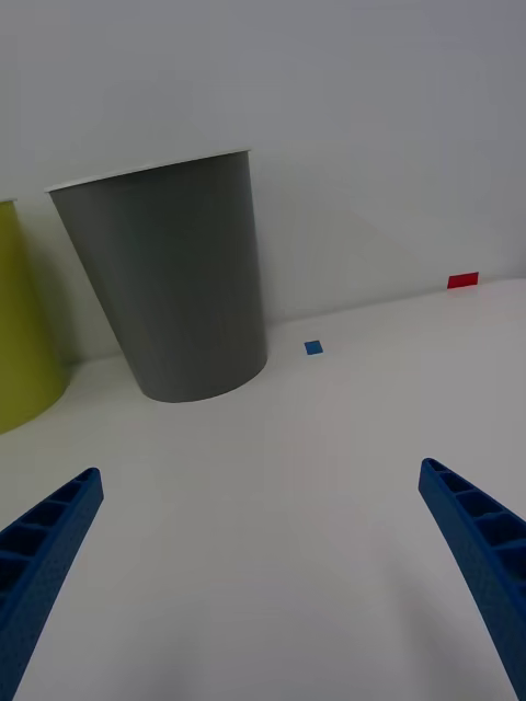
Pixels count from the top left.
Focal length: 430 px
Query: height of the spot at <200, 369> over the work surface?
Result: Roughly 36 mm.
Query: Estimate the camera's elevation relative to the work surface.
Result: Roughly 217 mm.
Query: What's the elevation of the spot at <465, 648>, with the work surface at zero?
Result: Roughly 0 mm.
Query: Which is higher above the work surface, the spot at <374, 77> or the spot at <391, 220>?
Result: The spot at <374, 77>.
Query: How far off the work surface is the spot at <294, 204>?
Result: Roughly 157 mm.
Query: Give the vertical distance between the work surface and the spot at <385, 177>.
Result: Roughly 169 mm.
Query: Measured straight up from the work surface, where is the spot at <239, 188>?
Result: Roughly 197 mm.
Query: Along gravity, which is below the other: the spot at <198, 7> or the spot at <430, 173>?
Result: The spot at <430, 173>.
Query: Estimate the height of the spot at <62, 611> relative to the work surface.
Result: Roughly 0 mm.
